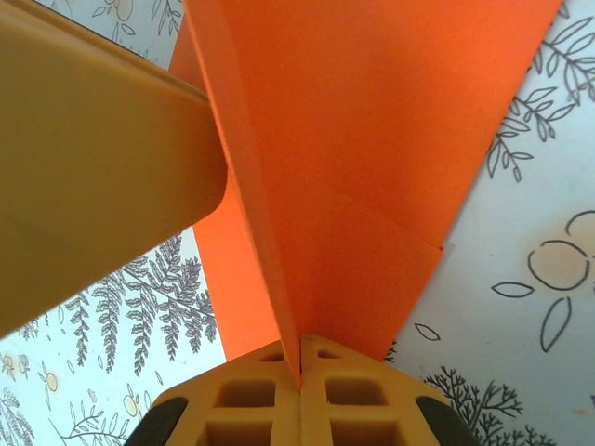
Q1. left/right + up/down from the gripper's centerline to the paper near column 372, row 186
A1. 0.017 m to the right, 0.041 m up

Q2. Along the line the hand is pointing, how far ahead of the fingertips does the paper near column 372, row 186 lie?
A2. 0.012 m

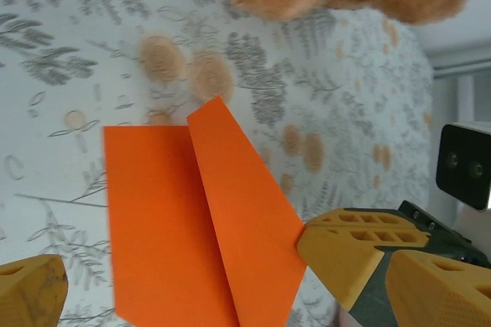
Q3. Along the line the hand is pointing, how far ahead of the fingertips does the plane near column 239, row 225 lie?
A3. 0.072 m

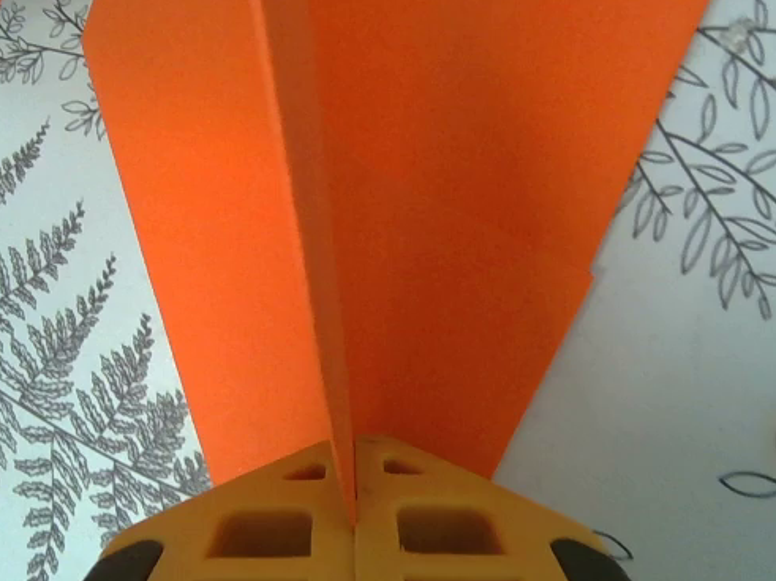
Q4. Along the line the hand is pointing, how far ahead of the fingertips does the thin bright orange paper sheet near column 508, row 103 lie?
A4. 0.018 m

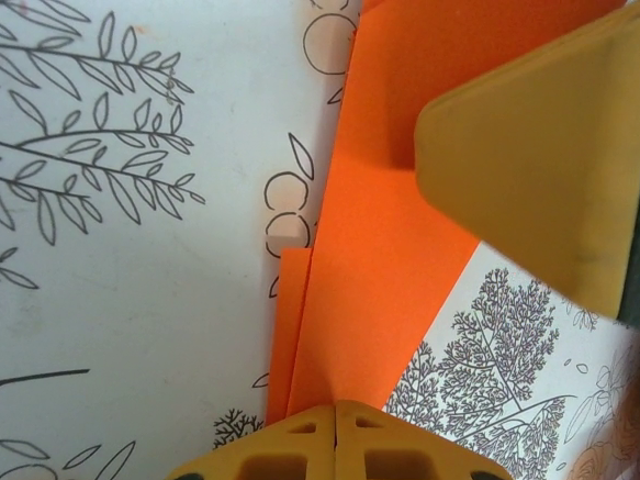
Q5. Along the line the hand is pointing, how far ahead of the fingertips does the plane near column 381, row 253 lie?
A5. 0.012 m

